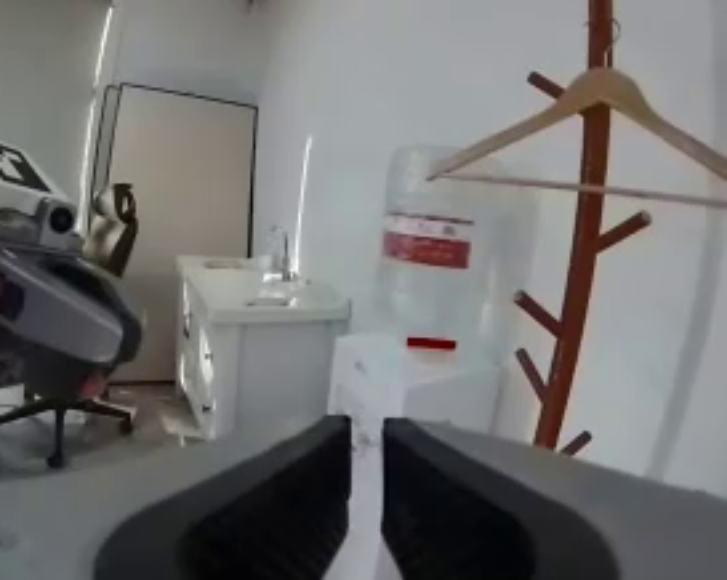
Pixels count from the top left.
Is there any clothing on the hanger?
No, the hanger is empty.
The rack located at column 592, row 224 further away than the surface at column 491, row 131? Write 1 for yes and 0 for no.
0
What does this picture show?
A gripper's black fingers point into a white-walled room with a wooden coat rack, a water dispenser, a sink cabinet, an office chair and part of a grey robotic-looking machine.
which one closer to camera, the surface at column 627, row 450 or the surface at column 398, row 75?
The surface at column 627, row 450
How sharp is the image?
Somewhat blurry and low resolution.
